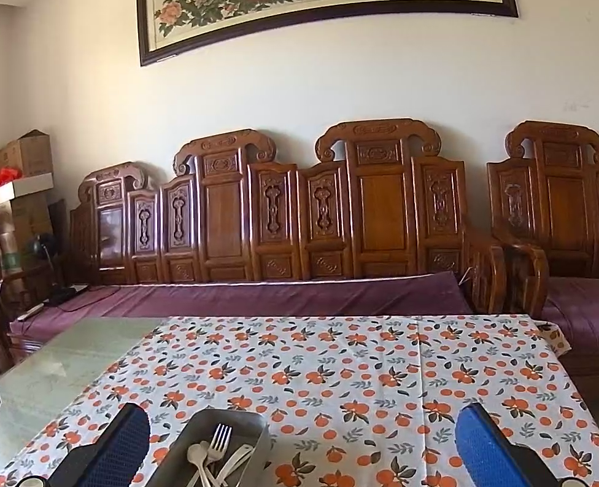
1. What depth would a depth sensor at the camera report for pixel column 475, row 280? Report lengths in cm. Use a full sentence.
Relative to the camera, pixel column 475, row 280 sits at a depth of 117 centimetres.
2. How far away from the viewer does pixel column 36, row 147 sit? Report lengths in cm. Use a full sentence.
The camera sees pixel column 36, row 147 at a depth of 191 centimetres.
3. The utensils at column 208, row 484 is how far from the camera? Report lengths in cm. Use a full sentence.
Relative to the camera, the utensils at column 208, row 484 sits at a depth of 40 centimetres.
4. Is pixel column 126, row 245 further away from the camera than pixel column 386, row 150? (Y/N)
Y
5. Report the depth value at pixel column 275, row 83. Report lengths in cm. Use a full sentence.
From where the picture was taken, pixel column 275, row 83 is about 162 centimetres away.
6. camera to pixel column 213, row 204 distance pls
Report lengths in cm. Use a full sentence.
The estimated depth of pixel column 213, row 204 from the camera is 174 centimetres.
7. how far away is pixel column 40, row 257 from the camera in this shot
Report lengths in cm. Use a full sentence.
Seen from the camera, pixel column 40, row 257 lies at a depth of 176 centimetres.
